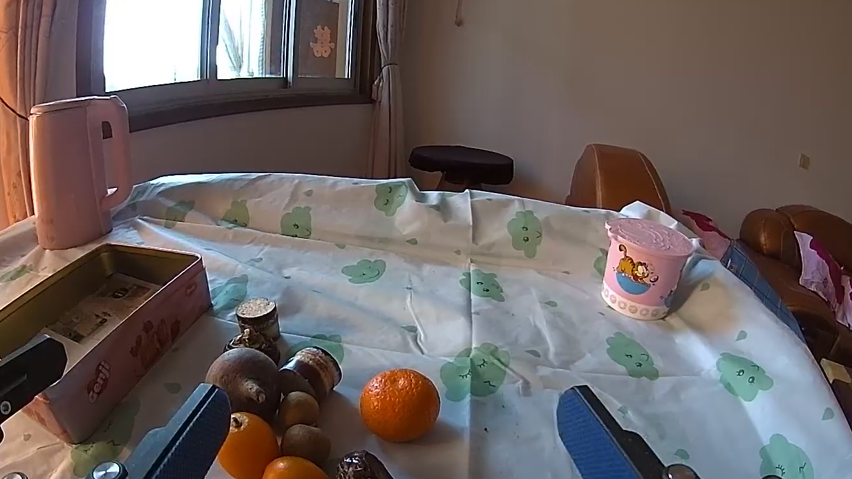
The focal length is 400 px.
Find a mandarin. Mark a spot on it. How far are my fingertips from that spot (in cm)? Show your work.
Where the fingertips would meet: at (395, 382), depth ≈ 12.9 cm
Mandarin: at (399, 404), depth ≈ 21.0 cm
Ahead = object depth − fingertip depth = 21.0 − 12.9 = 8.1 cm
Right of the fingertips ≈ 0.3 cm
Down from the fingertips ≈ 3.6 cm
Distance = √(ahead² + right² + down²) = √(8.1² + 0.3² + 3.6²) = 8.9 cm
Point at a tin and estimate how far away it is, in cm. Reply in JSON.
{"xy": [92, 318], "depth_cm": 29.6}
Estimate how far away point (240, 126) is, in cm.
152.4
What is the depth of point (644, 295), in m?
0.343
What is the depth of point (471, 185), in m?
2.112
